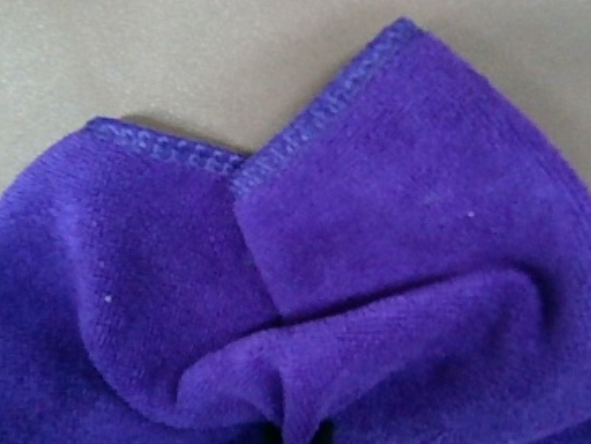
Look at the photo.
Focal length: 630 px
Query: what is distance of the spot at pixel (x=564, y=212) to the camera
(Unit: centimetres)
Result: ~13cm
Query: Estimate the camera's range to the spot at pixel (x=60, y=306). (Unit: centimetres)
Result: ~15cm
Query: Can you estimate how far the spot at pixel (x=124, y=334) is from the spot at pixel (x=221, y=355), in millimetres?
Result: ~23mm
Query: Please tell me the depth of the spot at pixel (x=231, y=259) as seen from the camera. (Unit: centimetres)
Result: ~15cm
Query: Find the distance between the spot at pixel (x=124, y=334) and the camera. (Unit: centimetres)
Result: ~14cm
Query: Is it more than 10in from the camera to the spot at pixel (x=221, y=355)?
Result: nope
